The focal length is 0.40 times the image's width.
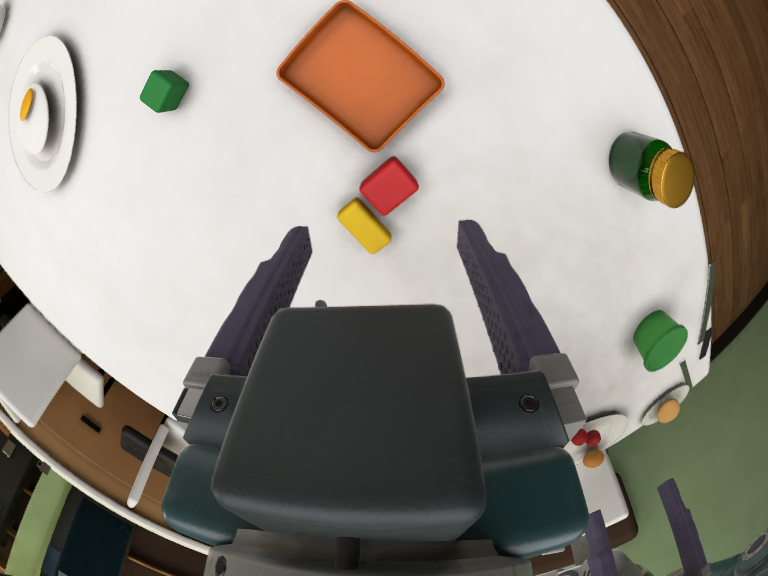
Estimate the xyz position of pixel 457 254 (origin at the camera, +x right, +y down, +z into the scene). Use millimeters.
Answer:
(86, -39, 354)

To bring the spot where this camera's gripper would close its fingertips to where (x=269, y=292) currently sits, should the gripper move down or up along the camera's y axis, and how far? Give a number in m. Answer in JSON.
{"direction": "down", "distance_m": 0.030}

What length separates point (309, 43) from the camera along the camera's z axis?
22.3cm

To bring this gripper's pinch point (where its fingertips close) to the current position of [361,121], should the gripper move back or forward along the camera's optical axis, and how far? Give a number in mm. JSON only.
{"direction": "forward", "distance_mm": 105}

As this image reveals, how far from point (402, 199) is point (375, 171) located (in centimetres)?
3.8

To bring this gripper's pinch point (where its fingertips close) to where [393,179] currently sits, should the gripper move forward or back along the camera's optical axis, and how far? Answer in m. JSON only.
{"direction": "forward", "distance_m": 0.112}

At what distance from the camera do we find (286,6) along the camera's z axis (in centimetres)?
20.2

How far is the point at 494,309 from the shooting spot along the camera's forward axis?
0.10 m

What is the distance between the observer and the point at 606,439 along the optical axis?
2.089 ft

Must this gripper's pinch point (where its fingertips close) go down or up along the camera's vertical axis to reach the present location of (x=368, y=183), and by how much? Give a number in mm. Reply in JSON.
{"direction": "up", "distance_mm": 70}

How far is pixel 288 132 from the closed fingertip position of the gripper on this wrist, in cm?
19.8

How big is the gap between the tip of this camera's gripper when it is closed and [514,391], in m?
0.12

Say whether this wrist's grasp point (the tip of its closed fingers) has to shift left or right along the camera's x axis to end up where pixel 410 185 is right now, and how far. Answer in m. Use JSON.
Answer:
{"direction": "right", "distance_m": 0.025}

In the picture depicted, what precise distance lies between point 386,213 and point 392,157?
56 millimetres

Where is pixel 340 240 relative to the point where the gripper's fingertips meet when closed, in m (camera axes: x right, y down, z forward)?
(-0.049, -0.026, 0.180)

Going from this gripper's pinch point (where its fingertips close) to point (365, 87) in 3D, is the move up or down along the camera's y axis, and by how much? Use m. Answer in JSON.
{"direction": "up", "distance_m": 0.163}

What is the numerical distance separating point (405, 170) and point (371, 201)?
0.146ft

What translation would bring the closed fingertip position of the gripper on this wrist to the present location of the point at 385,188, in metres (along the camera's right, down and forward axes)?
(0.002, -0.066, 0.117)

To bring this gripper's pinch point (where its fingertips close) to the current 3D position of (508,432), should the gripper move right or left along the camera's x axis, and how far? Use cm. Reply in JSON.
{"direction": "right", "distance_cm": 2.4}

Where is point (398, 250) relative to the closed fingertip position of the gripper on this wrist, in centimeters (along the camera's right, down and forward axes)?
(1.7, -1.4, 18.7)
